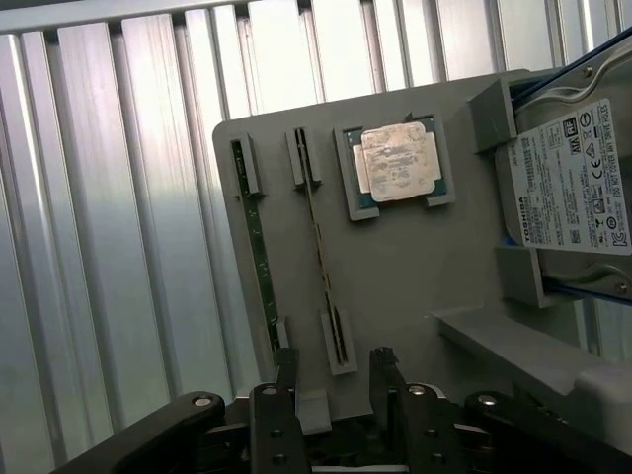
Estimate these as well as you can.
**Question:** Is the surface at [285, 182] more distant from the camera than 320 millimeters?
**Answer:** no

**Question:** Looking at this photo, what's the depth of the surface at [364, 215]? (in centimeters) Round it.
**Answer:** about 23 centimeters

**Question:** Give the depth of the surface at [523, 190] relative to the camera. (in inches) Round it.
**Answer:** about 8 inches

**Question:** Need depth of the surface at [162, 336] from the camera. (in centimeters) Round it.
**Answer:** about 25 centimeters

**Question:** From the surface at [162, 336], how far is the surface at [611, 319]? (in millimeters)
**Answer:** about 298 millimeters

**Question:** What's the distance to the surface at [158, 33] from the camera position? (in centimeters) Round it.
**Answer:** about 24 centimeters

